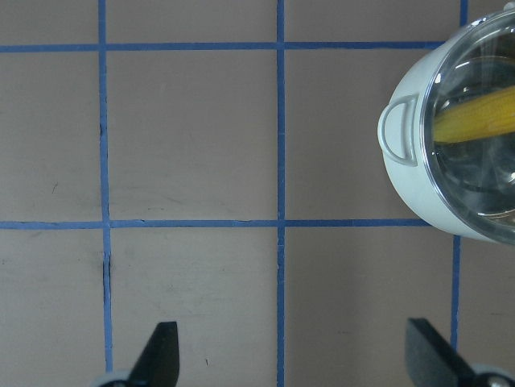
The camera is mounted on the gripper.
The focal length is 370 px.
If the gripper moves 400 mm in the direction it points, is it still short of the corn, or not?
No
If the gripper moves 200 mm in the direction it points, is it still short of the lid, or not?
Yes
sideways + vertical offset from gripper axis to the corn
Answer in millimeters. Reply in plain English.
Roughly 238 mm right and 116 mm up.
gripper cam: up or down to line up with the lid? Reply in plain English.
Should be up.
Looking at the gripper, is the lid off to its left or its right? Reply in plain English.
My answer: right.
